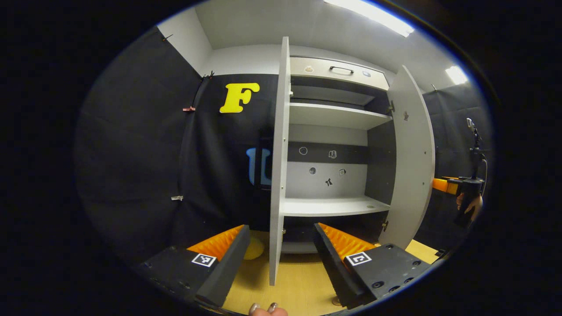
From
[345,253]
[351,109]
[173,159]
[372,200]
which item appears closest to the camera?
[345,253]

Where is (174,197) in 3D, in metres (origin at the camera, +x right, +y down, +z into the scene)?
(-0.663, 0.265, 0.674)

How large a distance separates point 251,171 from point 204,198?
40.0cm

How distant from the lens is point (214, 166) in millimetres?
838

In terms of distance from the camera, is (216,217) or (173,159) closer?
(173,159)

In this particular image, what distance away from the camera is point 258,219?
92.4cm

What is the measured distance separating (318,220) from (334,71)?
2.861ft

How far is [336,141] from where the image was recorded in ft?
2.424

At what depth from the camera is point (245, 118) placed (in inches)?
35.67

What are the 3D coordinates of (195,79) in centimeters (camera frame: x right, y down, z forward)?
(-63.8, -69.3, 74.6)

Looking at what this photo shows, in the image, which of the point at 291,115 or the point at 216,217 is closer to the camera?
the point at 291,115

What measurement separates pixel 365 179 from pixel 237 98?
1.052 metres

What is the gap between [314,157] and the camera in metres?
0.741

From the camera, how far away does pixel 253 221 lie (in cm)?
91.9

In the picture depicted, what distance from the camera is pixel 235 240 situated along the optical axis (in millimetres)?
100

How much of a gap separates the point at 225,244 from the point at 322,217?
2.401ft

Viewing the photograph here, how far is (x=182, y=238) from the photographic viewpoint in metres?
0.660
